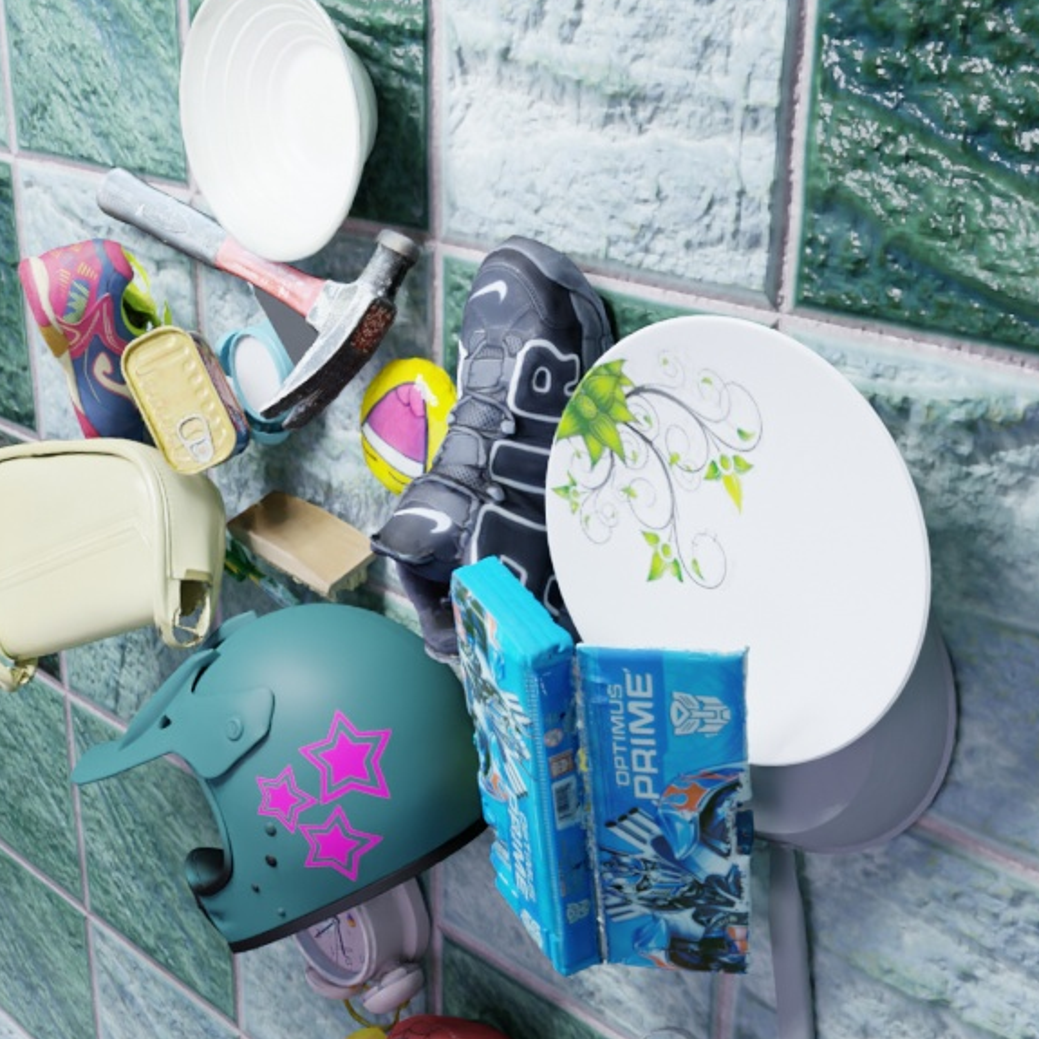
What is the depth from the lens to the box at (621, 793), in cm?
89.4
